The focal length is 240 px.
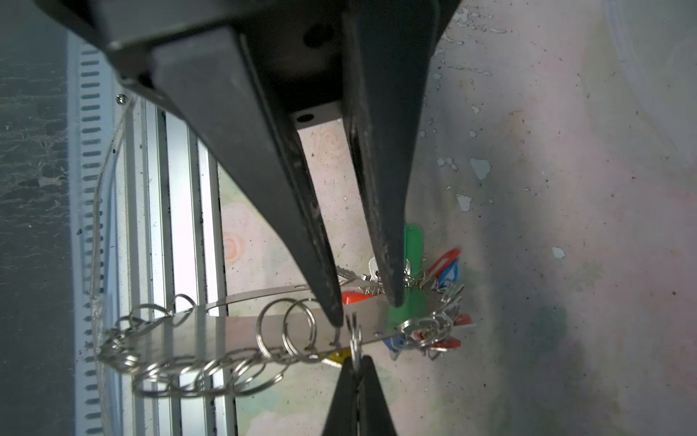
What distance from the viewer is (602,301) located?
22.0cm

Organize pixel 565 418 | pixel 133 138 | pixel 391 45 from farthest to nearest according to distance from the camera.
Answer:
pixel 133 138 > pixel 565 418 > pixel 391 45

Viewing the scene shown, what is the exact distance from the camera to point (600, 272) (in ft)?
0.730

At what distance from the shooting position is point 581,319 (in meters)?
0.219

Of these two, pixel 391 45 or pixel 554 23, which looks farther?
pixel 554 23

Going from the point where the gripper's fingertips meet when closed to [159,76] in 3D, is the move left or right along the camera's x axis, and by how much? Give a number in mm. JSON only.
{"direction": "left", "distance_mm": 36}

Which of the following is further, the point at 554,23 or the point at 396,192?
the point at 554,23

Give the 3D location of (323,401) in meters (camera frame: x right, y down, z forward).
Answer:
(-0.026, 0.139, 0.211)

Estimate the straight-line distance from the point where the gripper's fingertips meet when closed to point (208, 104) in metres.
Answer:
0.091

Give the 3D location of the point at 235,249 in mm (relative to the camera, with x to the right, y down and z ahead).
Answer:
(-110, 19, 226)

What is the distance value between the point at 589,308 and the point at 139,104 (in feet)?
1.488

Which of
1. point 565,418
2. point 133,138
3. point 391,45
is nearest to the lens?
point 391,45

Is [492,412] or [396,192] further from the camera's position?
[492,412]

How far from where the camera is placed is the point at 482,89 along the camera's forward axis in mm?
239

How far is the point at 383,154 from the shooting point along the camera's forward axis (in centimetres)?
6.2

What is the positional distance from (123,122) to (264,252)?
0.182 metres

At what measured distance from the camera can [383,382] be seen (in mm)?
213

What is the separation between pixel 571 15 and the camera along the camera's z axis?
0.247 metres

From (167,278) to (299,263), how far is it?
8.74 inches

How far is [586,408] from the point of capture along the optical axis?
212mm

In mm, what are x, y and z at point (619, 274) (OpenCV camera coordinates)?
(240, 39, 222)

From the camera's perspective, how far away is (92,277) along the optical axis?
0.218 meters

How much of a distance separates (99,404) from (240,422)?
123 millimetres

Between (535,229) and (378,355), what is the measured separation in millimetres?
178

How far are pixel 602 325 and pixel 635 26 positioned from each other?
10.92 inches

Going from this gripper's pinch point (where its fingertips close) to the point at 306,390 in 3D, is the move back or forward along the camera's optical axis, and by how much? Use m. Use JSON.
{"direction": "forward", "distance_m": 0.118}

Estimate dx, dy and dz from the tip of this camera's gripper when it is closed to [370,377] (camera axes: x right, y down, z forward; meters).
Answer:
(0.006, -0.005, -0.014)
